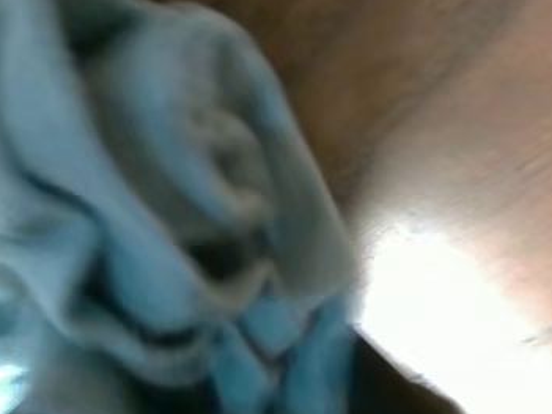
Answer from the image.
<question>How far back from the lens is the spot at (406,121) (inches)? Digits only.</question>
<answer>3.1</answer>
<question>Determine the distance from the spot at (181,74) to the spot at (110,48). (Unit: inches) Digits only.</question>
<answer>0.4</answer>
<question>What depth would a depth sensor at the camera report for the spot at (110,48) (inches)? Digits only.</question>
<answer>2.6</answer>
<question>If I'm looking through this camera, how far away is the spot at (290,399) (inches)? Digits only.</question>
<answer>2.9</answer>
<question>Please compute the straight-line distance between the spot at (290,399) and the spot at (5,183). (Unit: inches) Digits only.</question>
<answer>2.0</answer>
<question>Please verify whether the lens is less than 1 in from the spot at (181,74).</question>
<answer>no</answer>
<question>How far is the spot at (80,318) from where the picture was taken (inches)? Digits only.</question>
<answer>2.7</answer>
